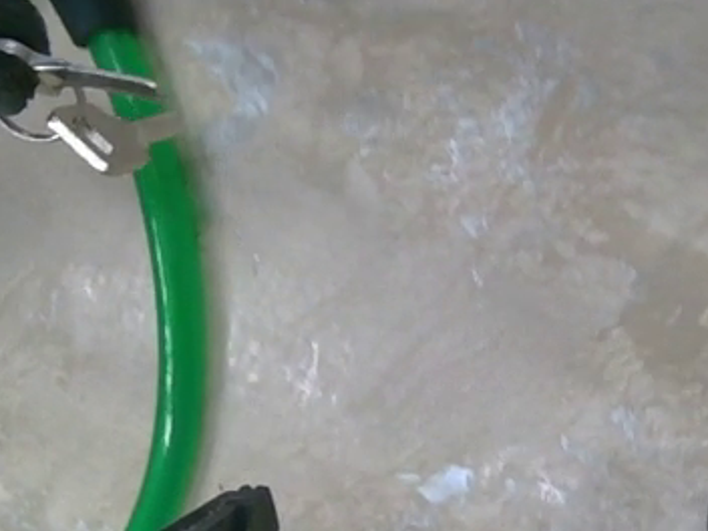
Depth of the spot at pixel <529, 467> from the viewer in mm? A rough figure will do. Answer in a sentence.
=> From the viewpoint of this photo, the spot at pixel <529, 467> is 222mm away.
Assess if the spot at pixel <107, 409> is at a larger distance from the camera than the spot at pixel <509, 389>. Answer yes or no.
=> Yes
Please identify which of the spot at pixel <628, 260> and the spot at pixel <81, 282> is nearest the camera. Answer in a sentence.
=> Of the spot at pixel <628, 260> and the spot at pixel <81, 282>, the camera is closer to the spot at pixel <628, 260>.
